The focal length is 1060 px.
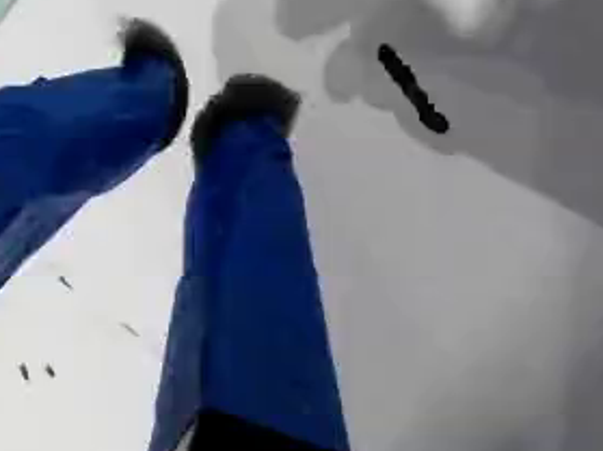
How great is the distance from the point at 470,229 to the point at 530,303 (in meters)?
0.01

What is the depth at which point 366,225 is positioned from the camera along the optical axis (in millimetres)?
185

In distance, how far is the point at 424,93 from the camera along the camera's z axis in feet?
0.56

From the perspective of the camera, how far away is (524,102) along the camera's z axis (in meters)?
0.16

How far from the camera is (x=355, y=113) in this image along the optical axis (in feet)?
0.59

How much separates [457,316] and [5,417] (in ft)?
0.45

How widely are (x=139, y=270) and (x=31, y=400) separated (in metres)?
0.06

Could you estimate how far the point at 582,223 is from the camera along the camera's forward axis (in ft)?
0.53

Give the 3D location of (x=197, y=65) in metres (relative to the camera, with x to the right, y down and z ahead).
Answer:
(-0.020, -0.030, 0.199)

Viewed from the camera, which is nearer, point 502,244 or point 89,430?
point 502,244

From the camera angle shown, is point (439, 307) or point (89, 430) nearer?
point (439, 307)

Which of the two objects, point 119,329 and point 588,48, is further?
point 119,329

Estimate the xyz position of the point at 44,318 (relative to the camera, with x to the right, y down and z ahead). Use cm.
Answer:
(-6.1, 2.2, 24.6)

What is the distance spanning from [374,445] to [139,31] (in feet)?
0.30

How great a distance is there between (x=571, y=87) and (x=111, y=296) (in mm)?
114

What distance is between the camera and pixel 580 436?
0.559ft

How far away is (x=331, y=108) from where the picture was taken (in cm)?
18.3

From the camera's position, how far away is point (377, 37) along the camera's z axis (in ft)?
0.57

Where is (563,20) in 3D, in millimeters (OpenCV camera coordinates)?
(37, -29, 156)

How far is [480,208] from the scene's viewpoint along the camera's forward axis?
171 millimetres

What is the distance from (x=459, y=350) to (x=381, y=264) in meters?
0.02
